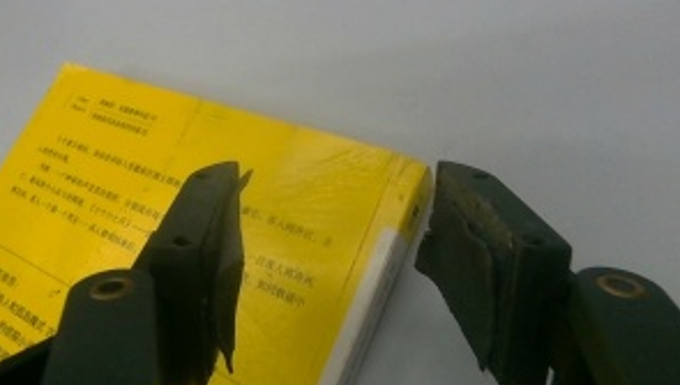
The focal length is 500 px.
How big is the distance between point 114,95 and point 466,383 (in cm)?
14.4

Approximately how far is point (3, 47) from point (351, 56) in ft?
0.631

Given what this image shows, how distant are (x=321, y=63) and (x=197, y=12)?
0.230ft

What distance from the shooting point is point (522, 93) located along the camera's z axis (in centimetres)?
15.2

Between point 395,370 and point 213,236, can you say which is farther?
point 395,370

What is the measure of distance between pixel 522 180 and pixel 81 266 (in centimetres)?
13.0

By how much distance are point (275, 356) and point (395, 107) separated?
84mm

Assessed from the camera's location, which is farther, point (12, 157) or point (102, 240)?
point (12, 157)

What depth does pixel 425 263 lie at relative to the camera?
13.1cm

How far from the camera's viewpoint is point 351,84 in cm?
17.0

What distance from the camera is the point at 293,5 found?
193mm

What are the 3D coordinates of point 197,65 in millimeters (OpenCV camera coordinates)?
(-57, -51, 194)

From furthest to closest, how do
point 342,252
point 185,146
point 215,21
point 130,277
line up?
point 215,21, point 185,146, point 342,252, point 130,277

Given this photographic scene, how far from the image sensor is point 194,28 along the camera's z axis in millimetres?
204

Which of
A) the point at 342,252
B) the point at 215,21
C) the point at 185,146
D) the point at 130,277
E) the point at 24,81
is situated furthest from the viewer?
the point at 24,81

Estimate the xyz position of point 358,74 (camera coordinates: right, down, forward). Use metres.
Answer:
(0.006, -0.040, 0.171)

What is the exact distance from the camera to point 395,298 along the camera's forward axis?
13.7cm

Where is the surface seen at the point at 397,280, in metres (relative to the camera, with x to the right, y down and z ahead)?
(0.015, 0.024, 0.139)

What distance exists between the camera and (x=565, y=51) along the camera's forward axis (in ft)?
0.504

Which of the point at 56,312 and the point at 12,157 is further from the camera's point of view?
the point at 12,157

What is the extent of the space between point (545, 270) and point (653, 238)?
0.072 m

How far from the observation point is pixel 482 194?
8.6 cm

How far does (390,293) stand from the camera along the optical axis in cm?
13.8
